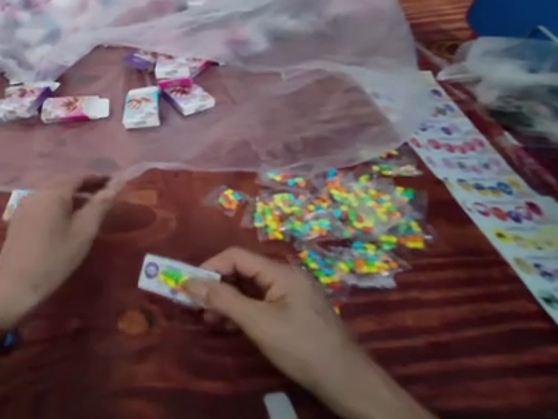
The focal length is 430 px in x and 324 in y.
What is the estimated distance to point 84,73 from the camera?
1.716 ft

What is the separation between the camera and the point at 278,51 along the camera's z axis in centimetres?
54.9

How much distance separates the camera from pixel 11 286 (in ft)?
0.891

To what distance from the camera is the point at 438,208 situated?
0.487 metres

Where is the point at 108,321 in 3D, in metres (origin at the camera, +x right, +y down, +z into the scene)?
(-0.135, 0.121, 0.383)

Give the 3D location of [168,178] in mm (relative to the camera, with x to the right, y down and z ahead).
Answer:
(-107, -35, 463)

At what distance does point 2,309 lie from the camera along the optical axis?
26.5cm

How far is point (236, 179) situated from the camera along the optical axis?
1.543 feet

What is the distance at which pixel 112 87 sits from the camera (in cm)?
50.9

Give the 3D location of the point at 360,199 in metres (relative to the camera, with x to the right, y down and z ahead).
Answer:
(0.068, -0.016, 0.467)

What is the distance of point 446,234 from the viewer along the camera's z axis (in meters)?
0.475

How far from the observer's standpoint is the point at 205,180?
0.464 metres
